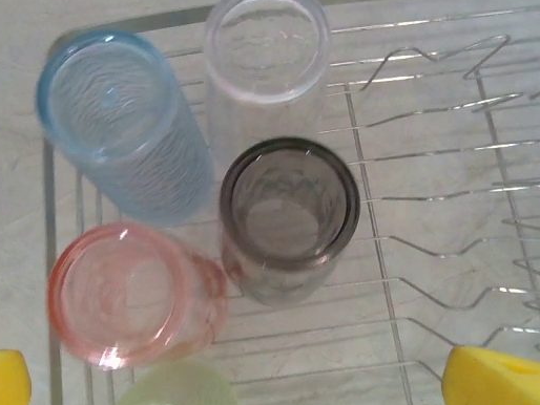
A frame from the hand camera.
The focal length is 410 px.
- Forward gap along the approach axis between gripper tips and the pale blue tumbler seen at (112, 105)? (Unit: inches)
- about 4.9in
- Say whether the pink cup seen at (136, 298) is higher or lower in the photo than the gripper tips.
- higher
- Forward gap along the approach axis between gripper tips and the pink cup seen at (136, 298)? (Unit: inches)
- about 2.8in
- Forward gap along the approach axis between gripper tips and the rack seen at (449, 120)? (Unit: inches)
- about 11.3in
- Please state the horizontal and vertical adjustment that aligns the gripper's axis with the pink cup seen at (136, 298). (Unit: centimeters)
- left 4.0cm, down 3.4cm
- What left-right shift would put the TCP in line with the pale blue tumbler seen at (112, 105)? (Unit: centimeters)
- left 5.5cm
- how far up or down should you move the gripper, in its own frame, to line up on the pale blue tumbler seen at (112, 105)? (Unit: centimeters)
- up 3.5cm
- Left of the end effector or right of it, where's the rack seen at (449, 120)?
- right
